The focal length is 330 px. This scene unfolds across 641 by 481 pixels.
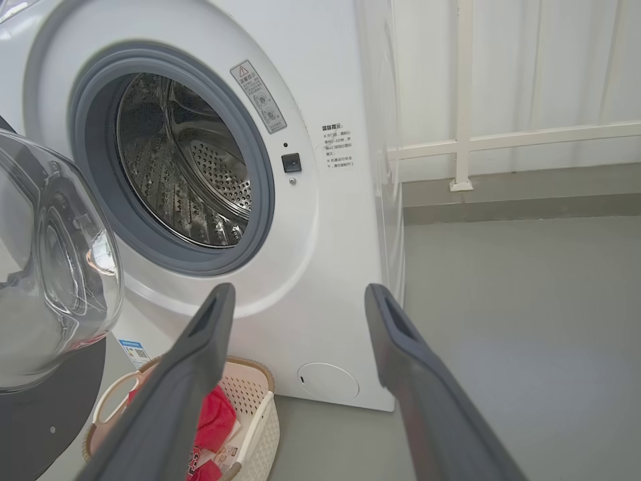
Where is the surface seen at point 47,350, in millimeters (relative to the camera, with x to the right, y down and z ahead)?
(-243, 99, 256)

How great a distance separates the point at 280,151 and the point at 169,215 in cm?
30.6

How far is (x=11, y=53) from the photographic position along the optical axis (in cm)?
35.7

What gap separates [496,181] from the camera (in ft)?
3.487

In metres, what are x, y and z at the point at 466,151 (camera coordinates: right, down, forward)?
(0.425, -0.261, 0.976)

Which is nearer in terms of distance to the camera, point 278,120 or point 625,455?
point 278,120

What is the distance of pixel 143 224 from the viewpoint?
1.620 feet

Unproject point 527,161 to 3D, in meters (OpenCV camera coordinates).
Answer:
(0.646, -0.247, 1.048)

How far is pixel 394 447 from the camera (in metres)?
0.491

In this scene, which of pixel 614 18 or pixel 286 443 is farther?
pixel 614 18

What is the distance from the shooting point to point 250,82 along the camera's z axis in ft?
1.076

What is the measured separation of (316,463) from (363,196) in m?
0.415

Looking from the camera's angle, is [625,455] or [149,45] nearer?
[149,45]

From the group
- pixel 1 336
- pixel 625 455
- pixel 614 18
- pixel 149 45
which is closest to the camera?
pixel 1 336

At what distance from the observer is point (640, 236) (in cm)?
83.8

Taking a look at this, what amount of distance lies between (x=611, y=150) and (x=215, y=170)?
114.0 centimetres

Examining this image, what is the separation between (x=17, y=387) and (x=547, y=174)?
4.286 feet

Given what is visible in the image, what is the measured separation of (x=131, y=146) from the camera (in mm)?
508

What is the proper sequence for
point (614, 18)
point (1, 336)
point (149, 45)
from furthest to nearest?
point (614, 18)
point (149, 45)
point (1, 336)

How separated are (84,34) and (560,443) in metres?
0.821

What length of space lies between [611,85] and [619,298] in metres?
0.555

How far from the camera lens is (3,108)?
398mm

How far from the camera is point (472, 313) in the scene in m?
0.707
